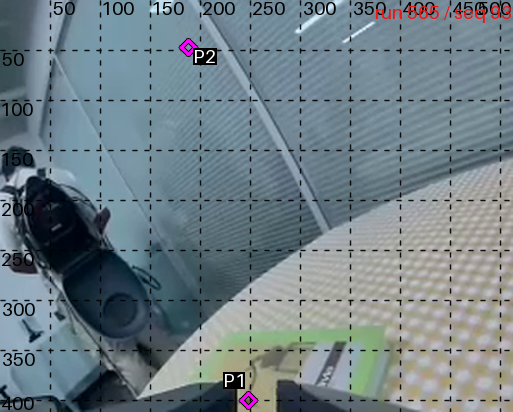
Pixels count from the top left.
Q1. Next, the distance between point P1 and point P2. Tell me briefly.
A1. About 111.1 centimetres.

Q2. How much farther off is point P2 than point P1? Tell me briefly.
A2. Around 74.1 centimetres, I think.

